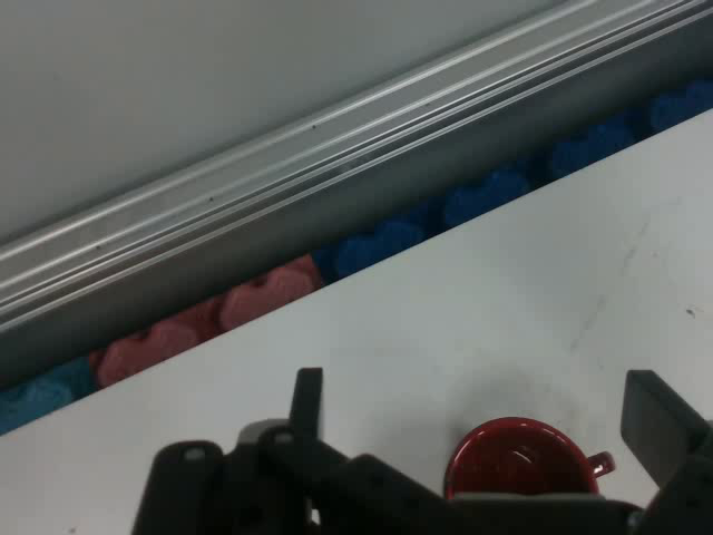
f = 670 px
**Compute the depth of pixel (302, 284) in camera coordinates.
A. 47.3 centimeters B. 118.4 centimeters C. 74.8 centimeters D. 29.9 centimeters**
C.

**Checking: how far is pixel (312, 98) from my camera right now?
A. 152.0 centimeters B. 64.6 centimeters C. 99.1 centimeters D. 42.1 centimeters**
B.

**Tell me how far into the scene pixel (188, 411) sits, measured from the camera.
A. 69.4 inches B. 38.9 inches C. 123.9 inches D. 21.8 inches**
D.

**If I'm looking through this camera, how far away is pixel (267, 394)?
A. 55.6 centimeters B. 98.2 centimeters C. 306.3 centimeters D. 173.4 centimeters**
A.

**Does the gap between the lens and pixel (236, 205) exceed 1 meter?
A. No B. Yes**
A.

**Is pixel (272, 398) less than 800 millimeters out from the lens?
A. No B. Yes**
B.

